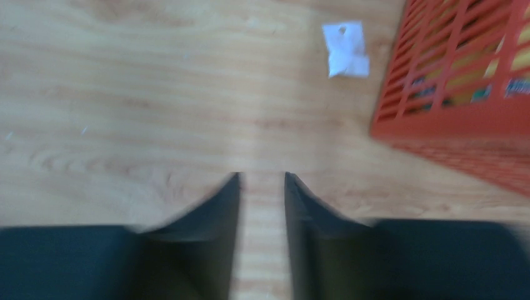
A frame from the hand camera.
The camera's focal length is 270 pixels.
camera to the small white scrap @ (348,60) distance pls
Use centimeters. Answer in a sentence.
Along the camera's viewing axis, the small white scrap @ (348,60) is 31.6 cm out.
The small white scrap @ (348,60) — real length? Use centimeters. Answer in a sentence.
Taking its longest dimension, the small white scrap @ (348,60) measures about 6.6 cm.
